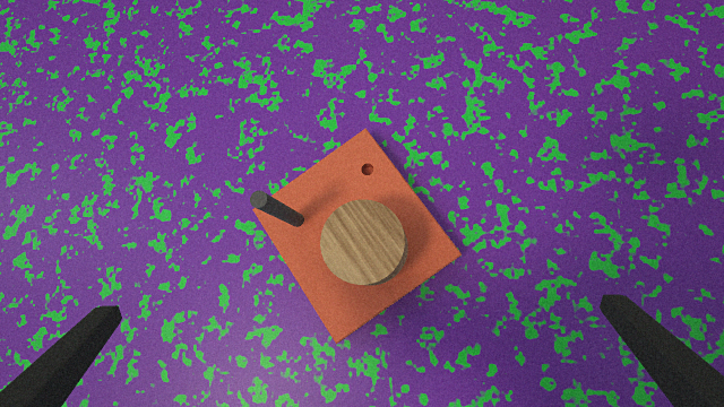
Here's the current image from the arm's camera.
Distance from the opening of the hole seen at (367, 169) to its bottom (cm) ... 0.5
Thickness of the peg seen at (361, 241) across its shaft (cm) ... 2.9
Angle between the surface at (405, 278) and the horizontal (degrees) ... 1
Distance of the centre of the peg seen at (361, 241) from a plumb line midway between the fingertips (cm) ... 2.1
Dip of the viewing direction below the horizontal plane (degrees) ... 75
